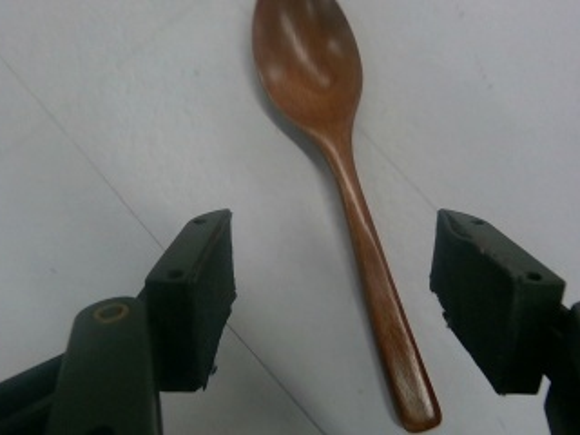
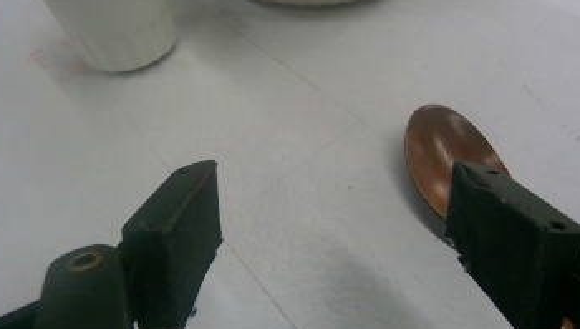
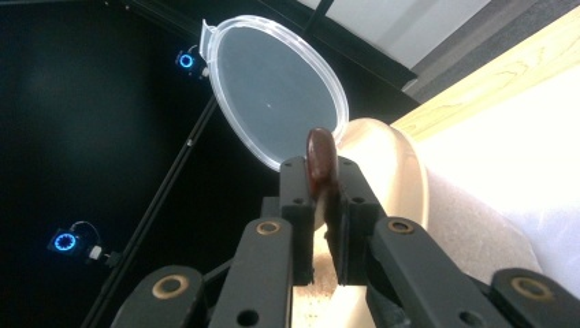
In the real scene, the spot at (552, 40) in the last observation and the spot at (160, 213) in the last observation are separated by 115.9 centimetres, point to point.
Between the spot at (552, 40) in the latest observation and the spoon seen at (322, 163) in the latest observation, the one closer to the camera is the spoon seen at (322, 163) in the latest observation.
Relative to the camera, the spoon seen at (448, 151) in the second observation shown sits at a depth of 15.3 centimetres.
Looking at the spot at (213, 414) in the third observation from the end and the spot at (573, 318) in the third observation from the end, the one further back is the spot at (213, 414) in the third observation from the end.
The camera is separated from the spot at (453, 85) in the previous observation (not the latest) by 20.3 centimetres.
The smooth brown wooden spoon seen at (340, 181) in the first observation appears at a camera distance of 15.6 centimetres.
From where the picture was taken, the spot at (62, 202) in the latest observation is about 101.6 centimetres away.
